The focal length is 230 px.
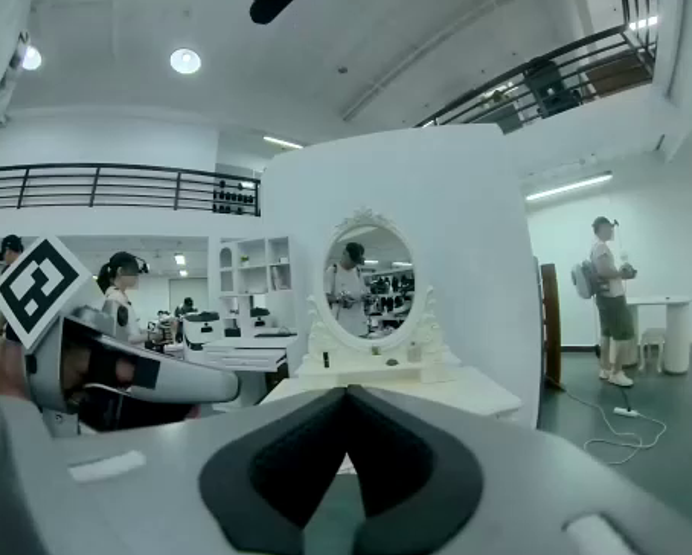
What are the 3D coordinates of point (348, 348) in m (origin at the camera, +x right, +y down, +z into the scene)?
(0.011, 0.343, 1.089)

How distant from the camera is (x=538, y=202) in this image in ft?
8.823

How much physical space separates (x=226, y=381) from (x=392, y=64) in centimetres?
591.9

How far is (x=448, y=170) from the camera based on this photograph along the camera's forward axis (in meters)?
1.195

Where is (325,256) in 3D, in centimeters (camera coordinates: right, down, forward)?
(-10.1, -10.1, 112.5)

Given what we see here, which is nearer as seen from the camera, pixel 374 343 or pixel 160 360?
pixel 160 360

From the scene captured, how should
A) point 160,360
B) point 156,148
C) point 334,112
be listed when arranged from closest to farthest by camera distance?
1. point 160,360
2. point 156,148
3. point 334,112

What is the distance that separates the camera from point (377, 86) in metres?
4.268

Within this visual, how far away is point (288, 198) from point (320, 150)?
29.57 inches

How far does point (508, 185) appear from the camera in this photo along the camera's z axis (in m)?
1.003

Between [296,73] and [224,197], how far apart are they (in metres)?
2.916

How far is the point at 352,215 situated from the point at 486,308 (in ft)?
2.699

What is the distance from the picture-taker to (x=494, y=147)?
1028 mm

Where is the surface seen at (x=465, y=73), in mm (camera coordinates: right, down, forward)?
(2632, -4465, 3704)

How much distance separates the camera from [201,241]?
3844mm

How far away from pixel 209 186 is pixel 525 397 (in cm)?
516.6

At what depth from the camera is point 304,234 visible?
2.446 metres

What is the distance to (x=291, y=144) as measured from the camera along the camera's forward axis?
4.918m

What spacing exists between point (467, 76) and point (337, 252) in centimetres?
575.8

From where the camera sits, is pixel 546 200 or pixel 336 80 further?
pixel 336 80

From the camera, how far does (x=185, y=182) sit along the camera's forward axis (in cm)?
350.0

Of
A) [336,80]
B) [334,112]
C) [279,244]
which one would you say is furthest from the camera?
[334,112]

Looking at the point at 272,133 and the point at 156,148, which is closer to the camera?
the point at 156,148
